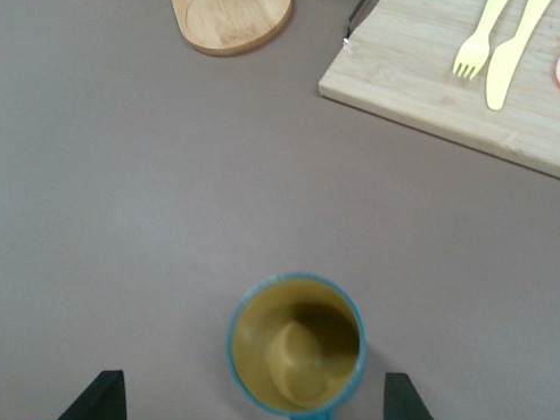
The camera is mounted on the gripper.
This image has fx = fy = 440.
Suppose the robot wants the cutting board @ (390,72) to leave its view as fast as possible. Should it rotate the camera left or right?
Left.
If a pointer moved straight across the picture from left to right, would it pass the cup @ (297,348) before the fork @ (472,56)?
Yes.
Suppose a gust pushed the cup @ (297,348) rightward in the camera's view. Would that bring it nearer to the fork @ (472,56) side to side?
Yes.
